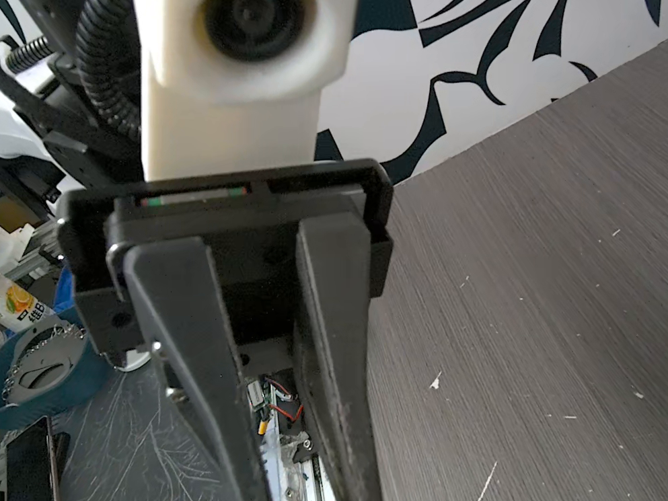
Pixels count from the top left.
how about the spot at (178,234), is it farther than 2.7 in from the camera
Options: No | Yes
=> Yes
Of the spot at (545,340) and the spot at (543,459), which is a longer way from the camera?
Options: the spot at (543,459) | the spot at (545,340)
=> the spot at (545,340)
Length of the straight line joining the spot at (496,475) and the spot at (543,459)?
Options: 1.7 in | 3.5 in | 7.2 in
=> 1.7 in
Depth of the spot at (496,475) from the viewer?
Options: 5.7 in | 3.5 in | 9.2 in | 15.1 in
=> 15.1 in
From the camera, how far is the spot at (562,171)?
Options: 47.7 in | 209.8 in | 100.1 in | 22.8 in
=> 22.8 in
